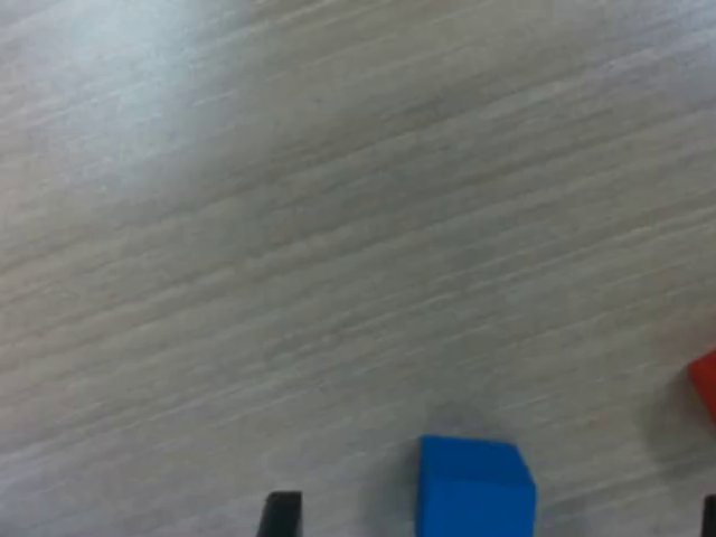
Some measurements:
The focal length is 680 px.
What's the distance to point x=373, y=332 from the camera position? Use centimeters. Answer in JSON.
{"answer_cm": 17.9}

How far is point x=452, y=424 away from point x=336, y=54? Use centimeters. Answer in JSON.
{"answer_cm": 10.0}

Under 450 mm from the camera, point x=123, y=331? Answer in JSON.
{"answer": true}

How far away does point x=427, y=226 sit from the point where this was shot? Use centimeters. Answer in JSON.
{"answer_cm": 17.5}

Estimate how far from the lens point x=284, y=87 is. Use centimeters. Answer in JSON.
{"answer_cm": 17.1}

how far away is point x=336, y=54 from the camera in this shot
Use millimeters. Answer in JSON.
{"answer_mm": 169}

